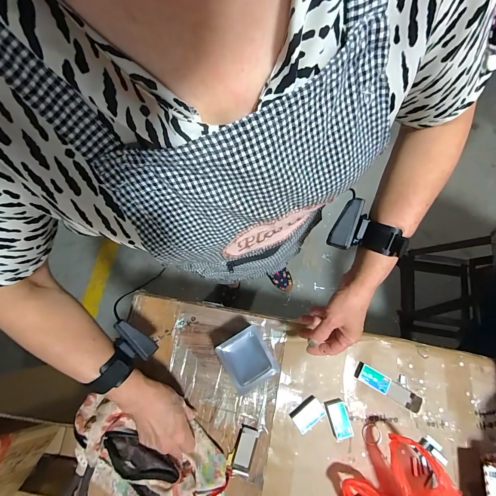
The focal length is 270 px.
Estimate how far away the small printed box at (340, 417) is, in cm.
44.8
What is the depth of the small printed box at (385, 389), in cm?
46.0
